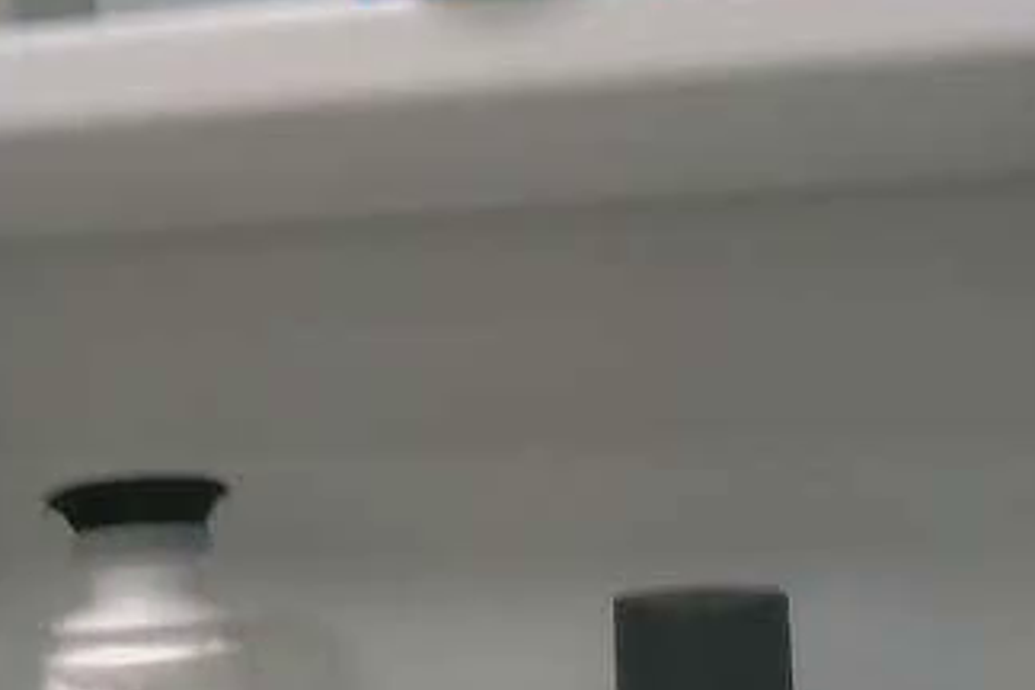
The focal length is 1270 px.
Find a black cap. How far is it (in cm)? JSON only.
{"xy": [704, 653], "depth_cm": 22.6}
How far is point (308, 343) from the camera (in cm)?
29.4
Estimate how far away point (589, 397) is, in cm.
28.5
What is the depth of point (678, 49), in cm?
19.2
